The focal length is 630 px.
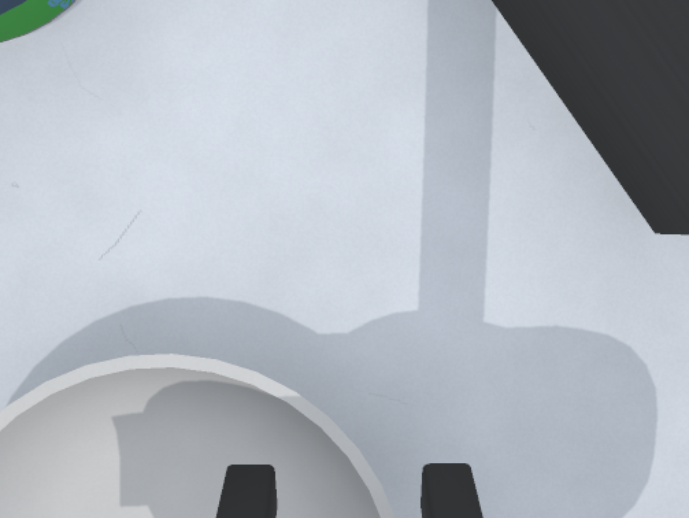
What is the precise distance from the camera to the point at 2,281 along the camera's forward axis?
16.0cm

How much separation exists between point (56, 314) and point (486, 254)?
11.2 cm

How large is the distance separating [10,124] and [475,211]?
0.12 metres

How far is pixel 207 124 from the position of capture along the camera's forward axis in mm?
160

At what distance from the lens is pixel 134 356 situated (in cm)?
13.8

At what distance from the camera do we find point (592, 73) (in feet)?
0.47

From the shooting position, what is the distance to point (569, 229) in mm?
165

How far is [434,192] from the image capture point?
6.43 inches

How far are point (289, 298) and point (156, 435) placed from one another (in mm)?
48

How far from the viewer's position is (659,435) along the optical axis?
0.17 m

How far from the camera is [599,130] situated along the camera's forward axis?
0.513ft

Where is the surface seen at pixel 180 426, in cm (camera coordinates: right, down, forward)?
(-4.1, 4.2, 15.9)

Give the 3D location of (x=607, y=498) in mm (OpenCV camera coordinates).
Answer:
(70, 64, 170)

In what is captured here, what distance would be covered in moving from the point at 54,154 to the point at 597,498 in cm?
16.9

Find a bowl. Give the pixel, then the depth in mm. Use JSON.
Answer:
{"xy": [154, 477], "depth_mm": 160}
